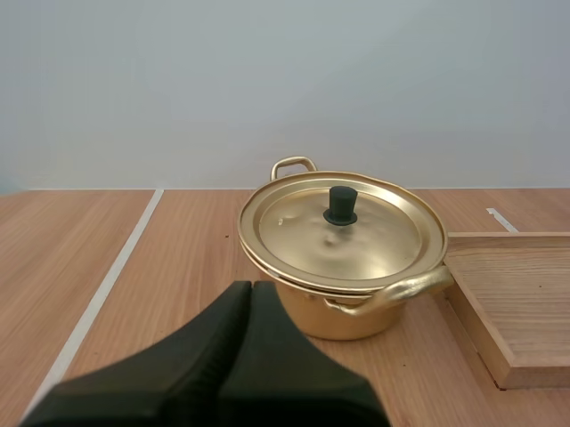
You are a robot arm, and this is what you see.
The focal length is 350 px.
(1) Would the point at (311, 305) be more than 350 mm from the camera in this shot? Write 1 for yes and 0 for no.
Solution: 0
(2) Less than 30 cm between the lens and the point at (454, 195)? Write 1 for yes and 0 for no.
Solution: 0
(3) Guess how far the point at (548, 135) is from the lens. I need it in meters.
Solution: Looks like 0.472 m.
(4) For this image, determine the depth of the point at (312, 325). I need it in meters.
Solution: Roughly 0.263 m from the viewpoint.
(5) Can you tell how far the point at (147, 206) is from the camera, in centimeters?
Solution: 44.7 cm.
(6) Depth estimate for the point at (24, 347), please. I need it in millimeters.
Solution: It's 262 mm away.
